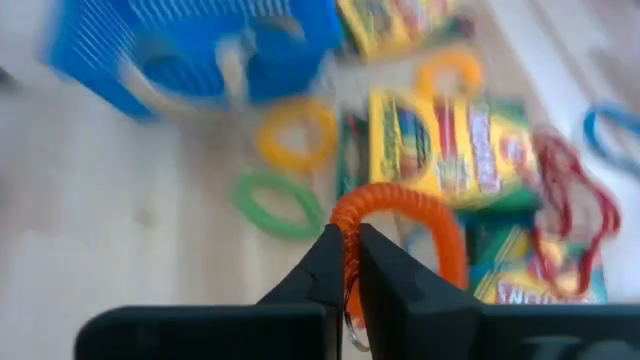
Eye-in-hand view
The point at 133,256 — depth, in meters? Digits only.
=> 0.178
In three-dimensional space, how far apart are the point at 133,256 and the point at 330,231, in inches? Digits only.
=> 5.3
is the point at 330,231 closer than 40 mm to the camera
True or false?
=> False.
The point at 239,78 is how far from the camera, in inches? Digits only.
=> 7.4
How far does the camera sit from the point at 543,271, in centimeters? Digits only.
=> 17.7
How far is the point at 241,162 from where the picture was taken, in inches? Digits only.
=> 8.1
